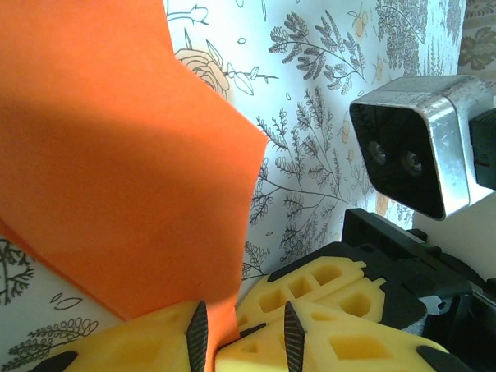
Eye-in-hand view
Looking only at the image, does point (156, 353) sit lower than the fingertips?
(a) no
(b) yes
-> (b) yes
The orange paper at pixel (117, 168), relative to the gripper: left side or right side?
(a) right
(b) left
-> (b) left
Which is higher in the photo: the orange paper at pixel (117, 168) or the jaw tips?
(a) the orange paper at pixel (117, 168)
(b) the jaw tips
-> (a) the orange paper at pixel (117, 168)
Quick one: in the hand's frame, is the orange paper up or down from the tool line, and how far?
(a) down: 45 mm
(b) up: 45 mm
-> (b) up: 45 mm
